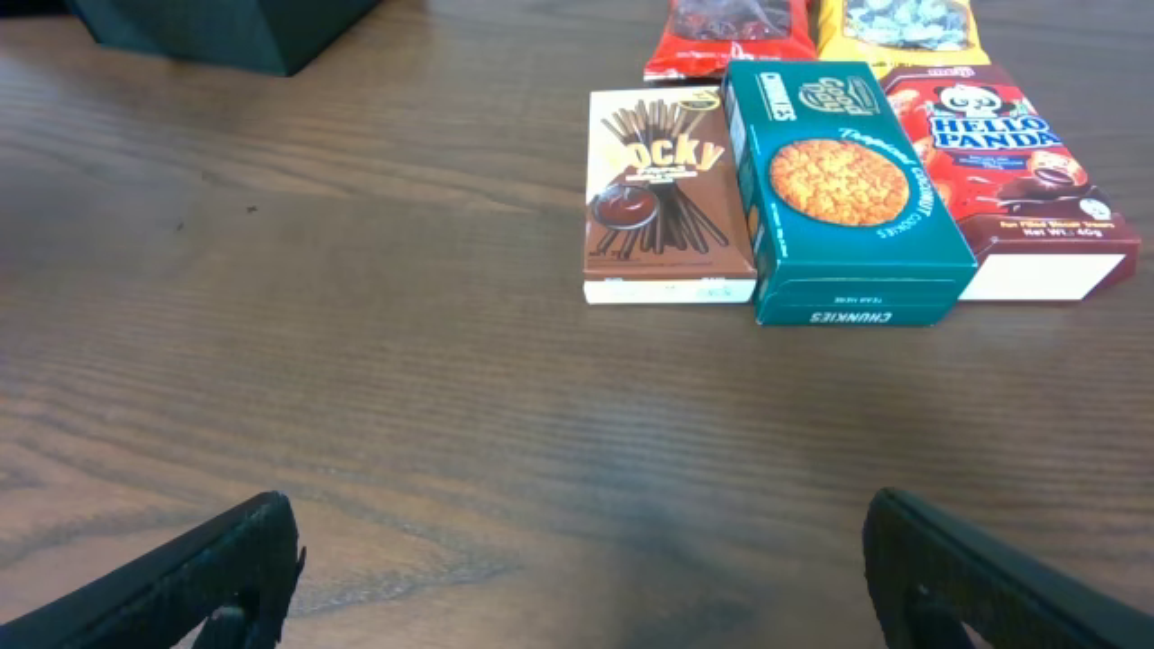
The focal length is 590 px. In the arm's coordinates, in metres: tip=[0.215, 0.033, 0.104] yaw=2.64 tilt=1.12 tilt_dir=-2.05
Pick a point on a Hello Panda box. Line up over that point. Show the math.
Hello Panda box: pixel (1010, 181)
Spot straight below the gripper: below the picture
Offset right in the picture ≈ 0.192 m
Offset up in the picture ≈ 0.180 m
Picture right, in the arm's axes = (cos(yaw), sin(yaw)) = (cos(2.64), sin(2.64)) = (-0.877, 0.481)
Picture up, in the arm's axes = (-sin(yaw), cos(yaw)) = (-0.481, -0.877)
Move = offset right * picture right + offset up * picture up = 0.192 * (-0.877, 0.481) + 0.180 * (-0.481, -0.877) = (-0.255, -0.066) m
New position = tip + move = (0.215, 0.033) + (-0.255, -0.066) = (-0.040, -0.033) m
Distance to move = sqrt((-0.255)^2 + (-0.066)^2) = 0.263 m
Lined up already (within 0.02 m)? 0.263 >= 0.02, so no
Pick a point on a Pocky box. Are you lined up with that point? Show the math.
Pocky box: pixel (666, 190)
Spot straight below the gripper: below the picture
Offset right in the picture ≈ 0.041 m
Offset up in the picture ≈ 0.195 m
Picture right, in the arm's axes = (cos(yaw), sin(yaw)) = (cos(2.64), sin(2.64)) = (-0.877, 0.481)
Picture up, in the arm's axes = (-sin(yaw), cos(yaw)) = (-0.481, -0.877)
Move = offset right * picture right + offset up * picture up = 0.041 * (-0.877, 0.481) + 0.195 * (-0.481, -0.877) = (-0.130, -0.151) m
New position = tip + move = (0.215, 0.033) + (-0.130, -0.151) = (0.085, -0.118) m
Distance to move = sqrt((-0.130)^2 + (-0.151)^2) = 0.199 m
Lined up (within 0.02 m)? 0.199 >= 0.02, so no
